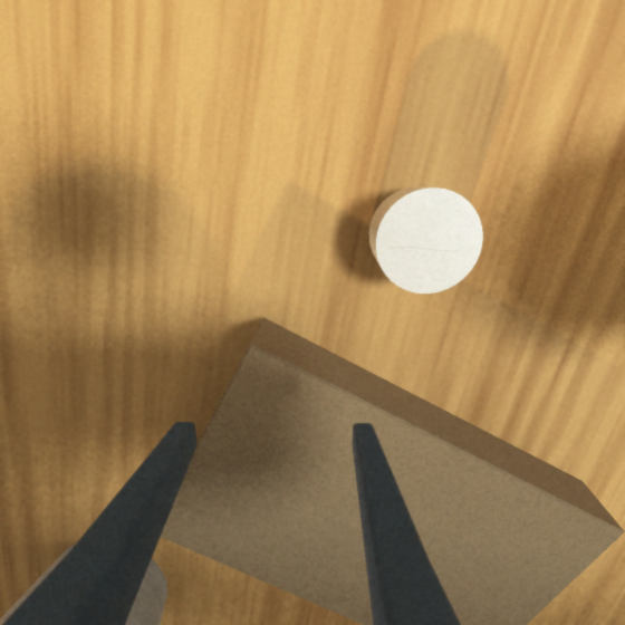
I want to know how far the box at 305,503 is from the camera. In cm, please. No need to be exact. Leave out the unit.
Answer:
14
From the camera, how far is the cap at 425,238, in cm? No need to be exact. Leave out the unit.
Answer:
11
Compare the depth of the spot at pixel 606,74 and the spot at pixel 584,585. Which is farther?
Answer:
spot at pixel 584,585
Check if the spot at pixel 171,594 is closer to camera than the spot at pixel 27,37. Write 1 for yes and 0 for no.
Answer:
0
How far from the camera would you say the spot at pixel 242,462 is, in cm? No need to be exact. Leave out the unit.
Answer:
14
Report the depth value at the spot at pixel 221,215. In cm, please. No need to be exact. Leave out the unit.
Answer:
14
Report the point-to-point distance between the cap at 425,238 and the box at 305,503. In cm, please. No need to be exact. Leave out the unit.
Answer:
10
